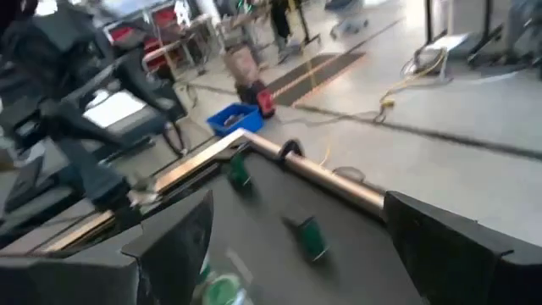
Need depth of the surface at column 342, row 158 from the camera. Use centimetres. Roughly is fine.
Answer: Roughly 204 cm
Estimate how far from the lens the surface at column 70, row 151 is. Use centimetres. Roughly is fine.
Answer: Roughly 56 cm
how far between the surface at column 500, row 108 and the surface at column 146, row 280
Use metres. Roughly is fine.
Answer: Roughly 2.43 m
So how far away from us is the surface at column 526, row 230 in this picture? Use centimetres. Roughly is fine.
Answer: Roughly 120 cm
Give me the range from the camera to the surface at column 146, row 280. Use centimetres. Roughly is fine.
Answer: Roughly 6 cm
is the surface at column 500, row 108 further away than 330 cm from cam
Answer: Nope
